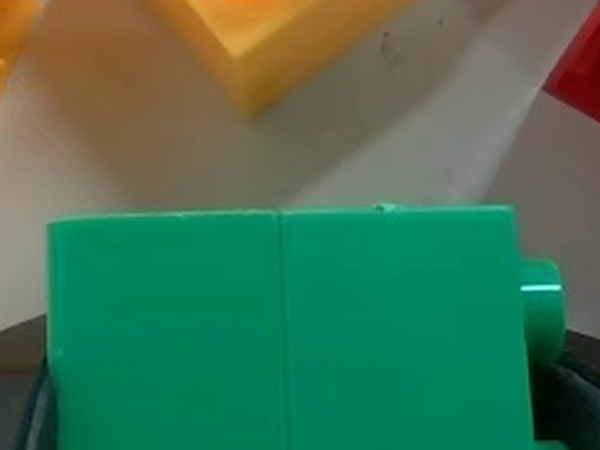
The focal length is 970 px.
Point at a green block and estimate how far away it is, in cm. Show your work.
Pixel: (165, 301)
Endpoints: (57, 416), (286, 412)
Apparent size = sqrt((286 - 57)^2 + (416 - 412)^2) = 229 px
Actual size: about 1.9 cm
Depth = focal length * actual size / apparent size = 970 * 1.9 / 229 = 8.0 cm
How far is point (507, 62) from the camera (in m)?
0.115
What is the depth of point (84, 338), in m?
0.081
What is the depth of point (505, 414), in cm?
7.7
